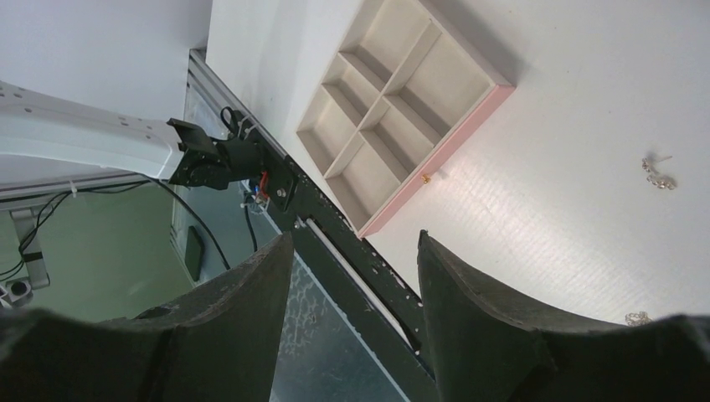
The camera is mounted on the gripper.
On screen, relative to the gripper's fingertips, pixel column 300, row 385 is lower.
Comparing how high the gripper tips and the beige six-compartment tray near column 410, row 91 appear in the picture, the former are lower.
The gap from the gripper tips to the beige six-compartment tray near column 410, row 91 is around 24.5 centimetres.
